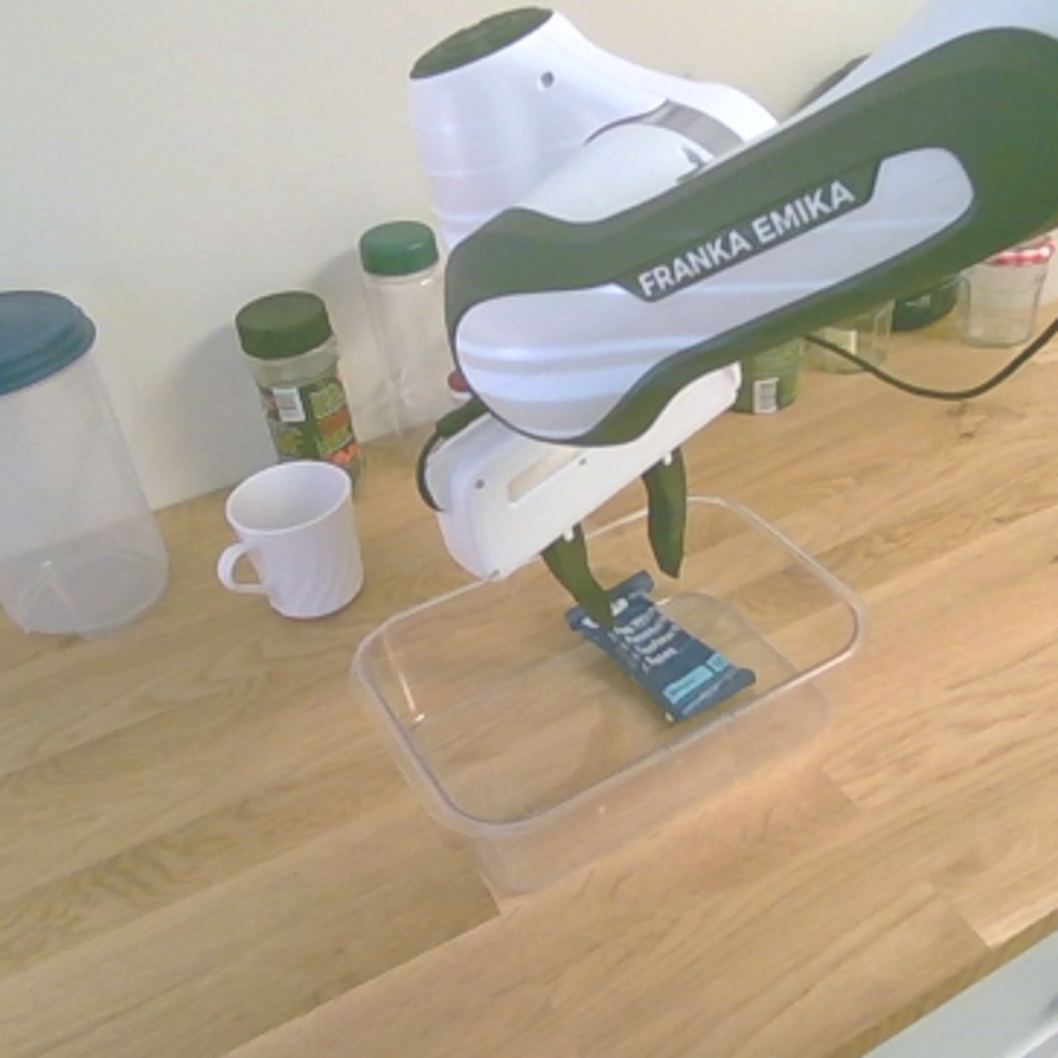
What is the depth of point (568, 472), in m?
0.606
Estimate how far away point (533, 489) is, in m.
0.595
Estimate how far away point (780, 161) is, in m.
0.335
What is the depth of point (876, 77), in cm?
32.2
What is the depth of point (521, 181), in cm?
49.0
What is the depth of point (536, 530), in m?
0.607
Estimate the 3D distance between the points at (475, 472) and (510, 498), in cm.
3.1
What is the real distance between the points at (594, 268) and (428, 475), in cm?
20.9
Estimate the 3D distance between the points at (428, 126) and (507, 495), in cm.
18.4
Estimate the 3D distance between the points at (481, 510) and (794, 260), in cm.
26.9
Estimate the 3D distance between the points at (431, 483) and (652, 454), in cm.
13.6
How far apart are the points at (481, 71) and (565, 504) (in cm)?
23.0
